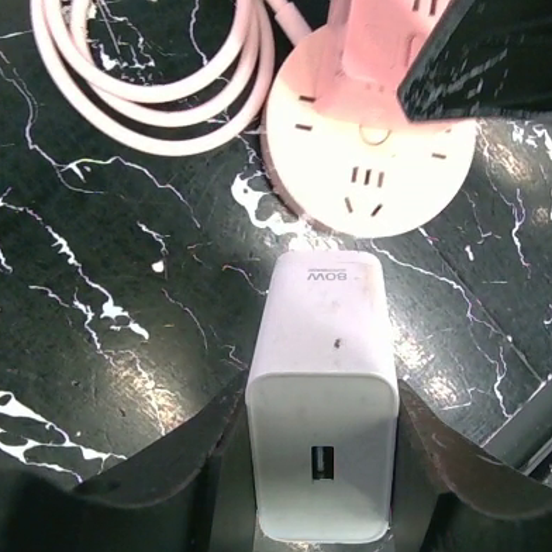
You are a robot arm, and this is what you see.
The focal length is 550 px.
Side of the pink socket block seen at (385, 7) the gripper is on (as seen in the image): left
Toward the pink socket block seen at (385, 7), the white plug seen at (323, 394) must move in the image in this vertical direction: up.
